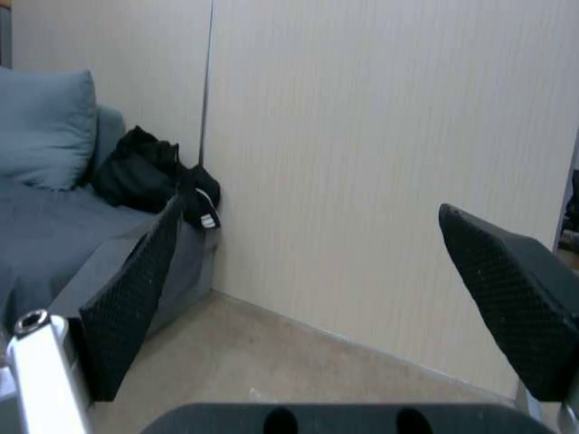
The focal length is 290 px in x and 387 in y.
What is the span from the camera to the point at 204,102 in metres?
1.275

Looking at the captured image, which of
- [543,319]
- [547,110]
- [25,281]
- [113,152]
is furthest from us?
[113,152]

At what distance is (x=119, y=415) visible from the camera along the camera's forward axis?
72.0cm

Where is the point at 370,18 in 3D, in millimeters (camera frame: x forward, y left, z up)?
(1048, -282, 539)

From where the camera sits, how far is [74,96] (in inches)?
46.27

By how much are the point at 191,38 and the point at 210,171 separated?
432mm

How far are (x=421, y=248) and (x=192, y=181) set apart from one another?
909mm

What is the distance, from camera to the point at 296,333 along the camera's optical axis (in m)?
1.168

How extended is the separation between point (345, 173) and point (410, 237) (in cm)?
29.3

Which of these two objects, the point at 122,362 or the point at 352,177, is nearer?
the point at 122,362

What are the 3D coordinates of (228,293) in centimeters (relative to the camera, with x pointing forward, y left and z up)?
(133.1, 28.3, -24.7)

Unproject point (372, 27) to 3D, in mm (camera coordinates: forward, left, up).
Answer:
(1049, -289, 516)

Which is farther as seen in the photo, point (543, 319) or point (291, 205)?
point (291, 205)

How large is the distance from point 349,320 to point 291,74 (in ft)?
2.505

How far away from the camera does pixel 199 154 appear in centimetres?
130.2

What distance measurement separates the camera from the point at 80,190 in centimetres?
119.2

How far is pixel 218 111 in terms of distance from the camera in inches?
49.36

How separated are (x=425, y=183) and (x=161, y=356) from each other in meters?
0.984

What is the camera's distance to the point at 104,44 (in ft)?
4.595

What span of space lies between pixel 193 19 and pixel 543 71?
1.280 meters

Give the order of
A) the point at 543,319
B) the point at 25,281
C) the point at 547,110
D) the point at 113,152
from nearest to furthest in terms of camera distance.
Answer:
1. the point at 543,319
2. the point at 25,281
3. the point at 547,110
4. the point at 113,152

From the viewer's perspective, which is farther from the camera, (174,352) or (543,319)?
(174,352)

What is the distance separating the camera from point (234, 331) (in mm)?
1114
